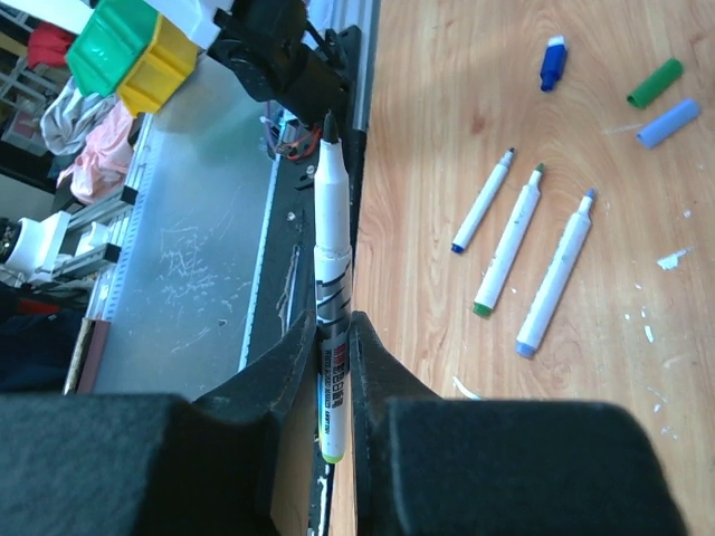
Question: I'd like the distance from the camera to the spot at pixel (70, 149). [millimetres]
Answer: 1157

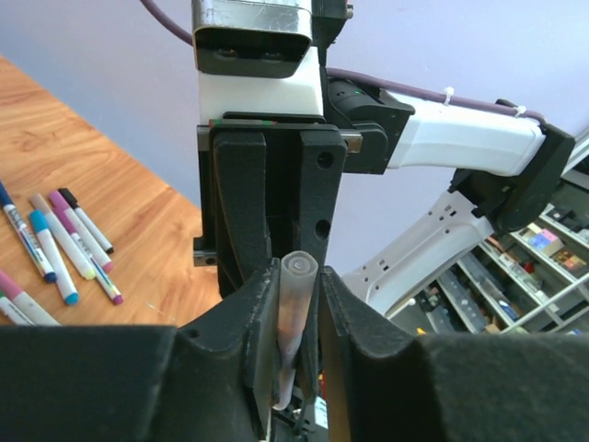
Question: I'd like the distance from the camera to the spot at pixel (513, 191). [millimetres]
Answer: 385

